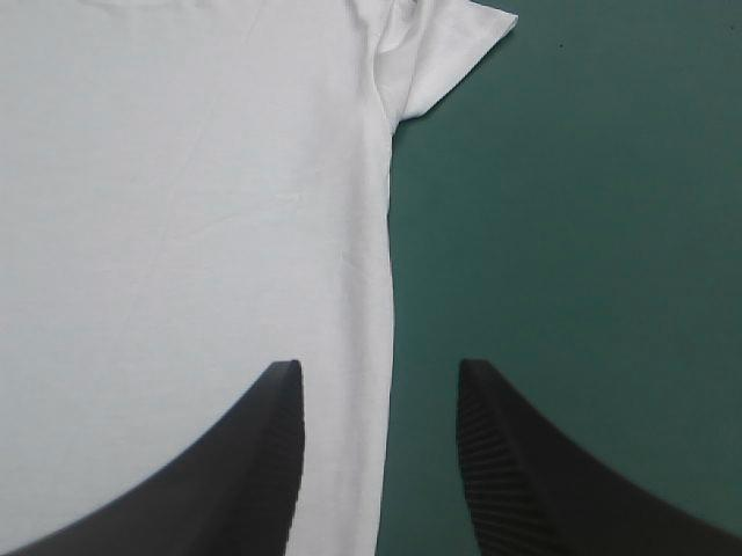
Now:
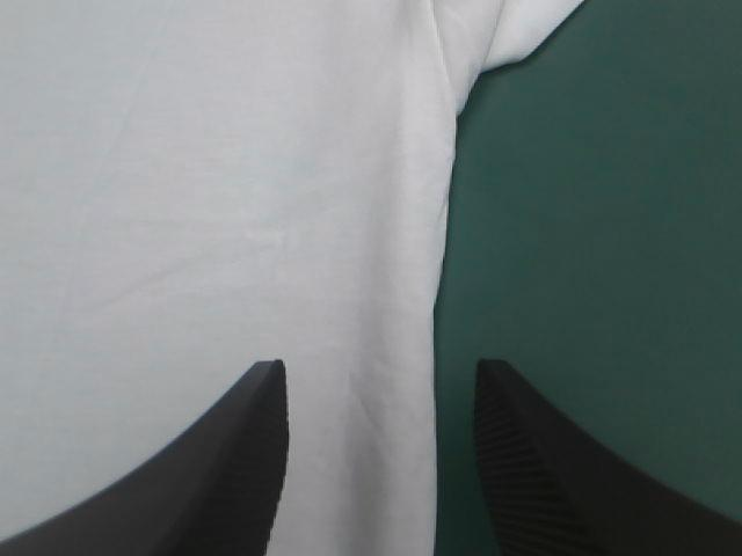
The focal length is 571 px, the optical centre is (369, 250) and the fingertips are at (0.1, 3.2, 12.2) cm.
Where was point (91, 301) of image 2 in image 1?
[179, 234]
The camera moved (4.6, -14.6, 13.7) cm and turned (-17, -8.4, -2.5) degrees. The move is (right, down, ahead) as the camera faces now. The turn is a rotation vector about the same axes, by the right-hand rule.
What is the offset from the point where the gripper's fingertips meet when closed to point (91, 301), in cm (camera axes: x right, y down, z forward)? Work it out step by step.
Same point in image 1: (179, 234)
Lens distortion: small
With the camera's turn undone = (179, 234) rotated by (17, 8.4, 2.5) degrees = (266, 55)
Shift in y = 55 - 301 = -246 px
Pixels from centre = 55 - 250 = -195 px
Depth = (focal length * move down - pixels from centre * move ahead) / shift = (571 * (-14.6) - (-195) * 13.7) / (-246) = (-8336.6 - (-2671.5)) / (-246) = -5665.1 / (-246) = 23.0 cm
Right of the camera = (x - centre x) * depth / focal length = (91 - 369) * 23.0 / 571 = -11.2 cm
Down from the camera = (y - centre y) * depth / focal length = (301 - 250) * 23.0 / 571 = 2.1 cm
From the fingertips = (right, down, depth) - fingertips = (-11.2, 2.1, 23.0) - (0.1, 3.2, 12.2) = (-11.3, -1.1, 10.8) cm
If I closed now, would that point be between the fingertips? no
